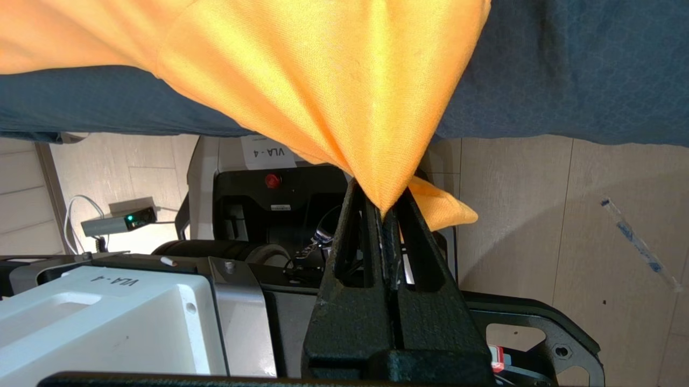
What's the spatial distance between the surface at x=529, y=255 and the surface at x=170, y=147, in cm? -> 100.6 cm
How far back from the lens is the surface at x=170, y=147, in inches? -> 40.8 in
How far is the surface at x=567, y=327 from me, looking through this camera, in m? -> 0.215 m
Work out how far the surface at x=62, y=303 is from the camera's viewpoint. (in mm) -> 330 mm
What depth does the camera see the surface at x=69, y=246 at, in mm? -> 1324 mm
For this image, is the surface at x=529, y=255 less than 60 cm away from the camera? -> nope
